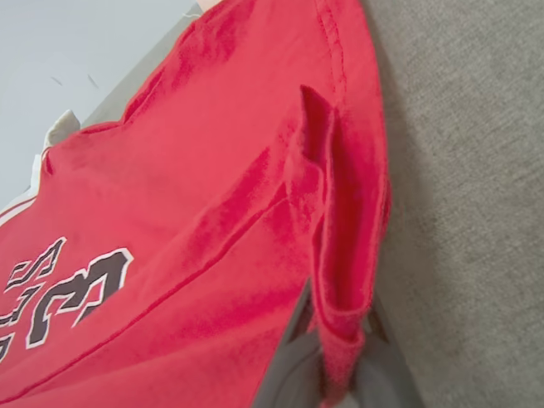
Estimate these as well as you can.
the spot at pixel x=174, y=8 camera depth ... 57.5 cm
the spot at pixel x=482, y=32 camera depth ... 12.0 cm
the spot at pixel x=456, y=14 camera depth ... 13.1 cm
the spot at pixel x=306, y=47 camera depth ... 17.1 cm
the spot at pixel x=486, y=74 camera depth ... 11.3 cm
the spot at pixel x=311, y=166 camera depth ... 12.5 cm
